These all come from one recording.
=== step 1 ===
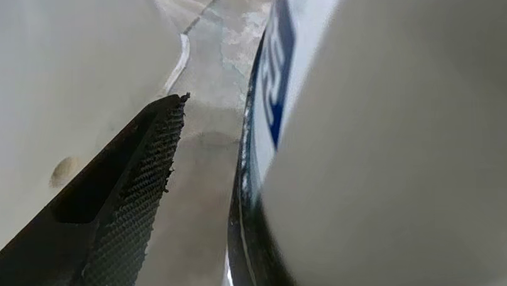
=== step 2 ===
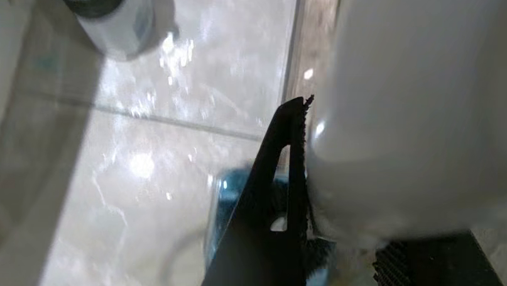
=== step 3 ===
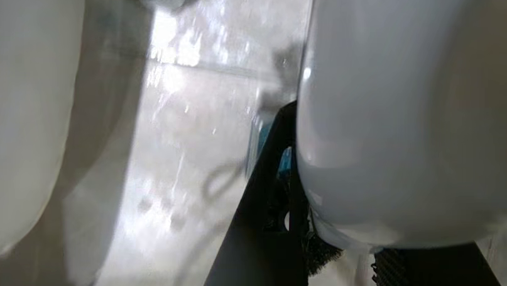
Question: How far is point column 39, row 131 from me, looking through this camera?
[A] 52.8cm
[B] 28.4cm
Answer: [A] 52.8cm

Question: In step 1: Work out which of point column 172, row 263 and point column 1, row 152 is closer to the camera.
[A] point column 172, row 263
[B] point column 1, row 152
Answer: [B] point column 1, row 152

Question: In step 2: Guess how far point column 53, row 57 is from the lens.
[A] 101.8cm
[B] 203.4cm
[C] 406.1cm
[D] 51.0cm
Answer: [D] 51.0cm

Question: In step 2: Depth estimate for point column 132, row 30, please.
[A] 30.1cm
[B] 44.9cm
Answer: [B] 44.9cm

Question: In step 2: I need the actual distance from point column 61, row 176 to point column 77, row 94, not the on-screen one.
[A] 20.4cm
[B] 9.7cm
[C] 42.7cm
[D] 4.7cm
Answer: [B] 9.7cm

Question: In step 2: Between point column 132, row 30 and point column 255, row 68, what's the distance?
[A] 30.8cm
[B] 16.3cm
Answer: [B] 16.3cm

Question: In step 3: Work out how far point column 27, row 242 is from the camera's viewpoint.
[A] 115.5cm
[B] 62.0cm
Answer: [B] 62.0cm

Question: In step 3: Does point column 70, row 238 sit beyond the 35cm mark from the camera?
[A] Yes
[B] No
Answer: [A] Yes

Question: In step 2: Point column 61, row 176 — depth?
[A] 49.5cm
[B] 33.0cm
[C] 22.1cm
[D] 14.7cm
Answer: [A] 49.5cm

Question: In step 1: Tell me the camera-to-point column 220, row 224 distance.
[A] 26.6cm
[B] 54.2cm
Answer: [A] 26.6cm

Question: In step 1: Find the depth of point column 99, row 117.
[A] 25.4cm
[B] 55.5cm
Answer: [A] 25.4cm

